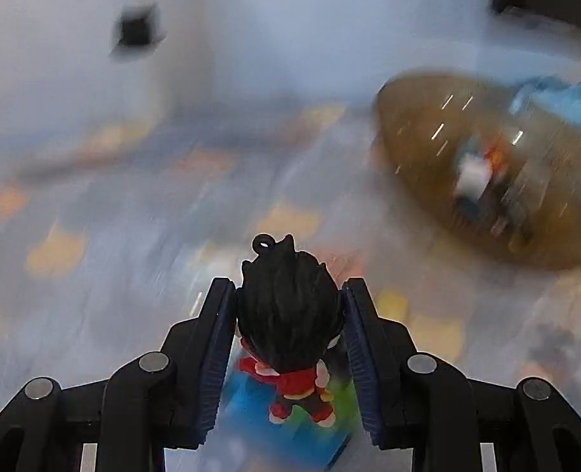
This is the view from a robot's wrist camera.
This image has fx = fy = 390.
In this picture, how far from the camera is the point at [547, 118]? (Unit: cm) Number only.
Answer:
36.7
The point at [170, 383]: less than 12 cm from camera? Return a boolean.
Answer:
true
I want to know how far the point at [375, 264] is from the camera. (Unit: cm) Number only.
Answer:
29.3
